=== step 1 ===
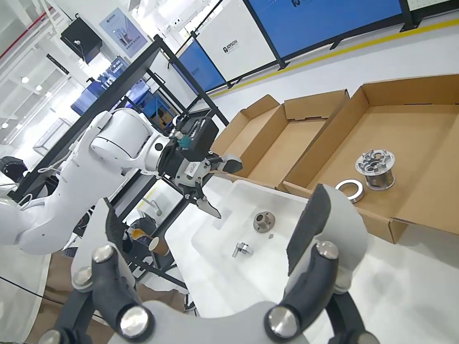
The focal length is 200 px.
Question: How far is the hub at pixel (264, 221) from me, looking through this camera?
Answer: approximately 45.4 cm

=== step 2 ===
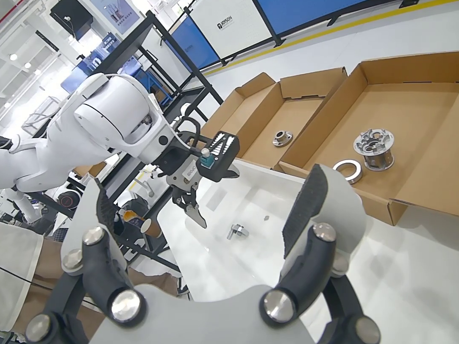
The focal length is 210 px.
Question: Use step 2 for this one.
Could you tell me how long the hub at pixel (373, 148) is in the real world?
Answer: approximately 7.4 cm

